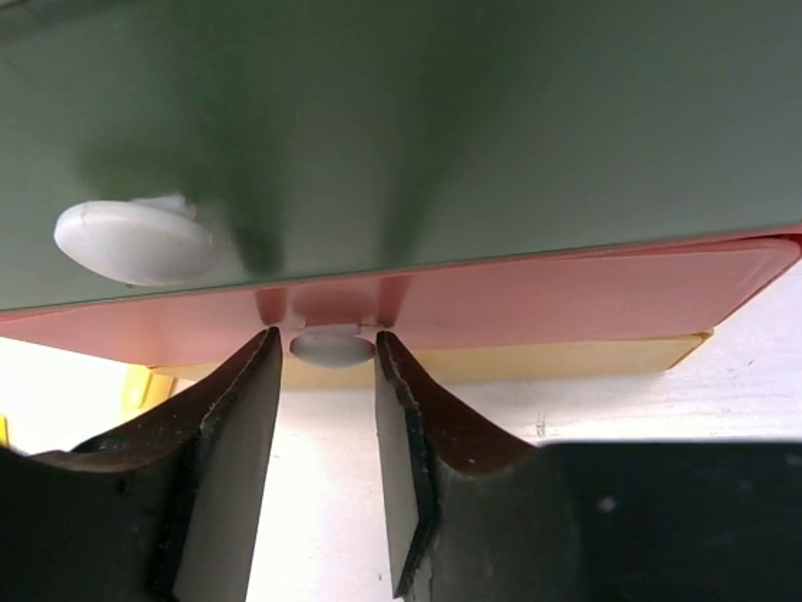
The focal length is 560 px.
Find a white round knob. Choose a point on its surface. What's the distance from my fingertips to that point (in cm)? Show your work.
Where the fingertips would meet: at (326, 346), depth ≈ 14.9 cm
White round knob: at (146, 242), depth ≈ 7.2 cm
Forward = object depth − fingertip depth = 7.2 − 14.9 = -7.7 cm
Right of the fingertips ≈ -2.0 cm
Down from the fingertips ≈ -2.2 cm
Total distance = √(forward² + right² + down²) = √((-7.7)² + (-2.0)² + (-2.2)²) = 8.3 cm
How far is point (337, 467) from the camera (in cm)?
24.8
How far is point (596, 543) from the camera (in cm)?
3.1
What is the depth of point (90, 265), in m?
0.08
